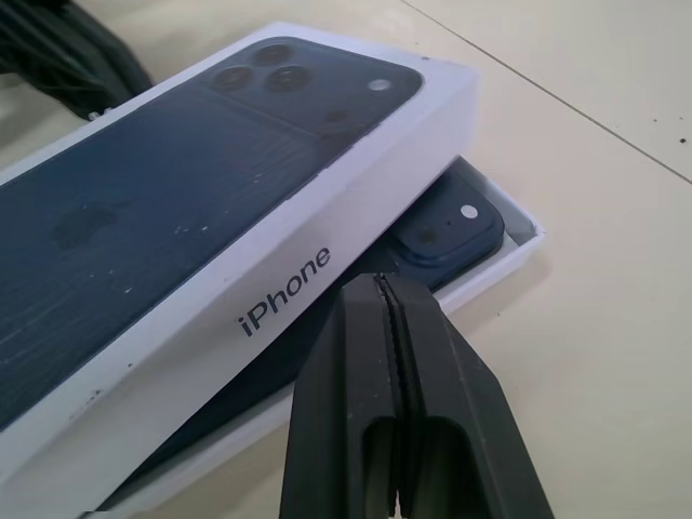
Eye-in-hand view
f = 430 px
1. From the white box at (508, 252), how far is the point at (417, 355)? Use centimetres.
10.5 cm.
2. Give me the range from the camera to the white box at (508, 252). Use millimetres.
155 mm.
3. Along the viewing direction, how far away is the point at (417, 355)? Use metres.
0.065 m.
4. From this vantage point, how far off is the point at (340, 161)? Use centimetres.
11.1 cm.
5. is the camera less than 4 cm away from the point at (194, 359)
Nope.
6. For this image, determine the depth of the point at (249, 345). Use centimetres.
10.1 cm.
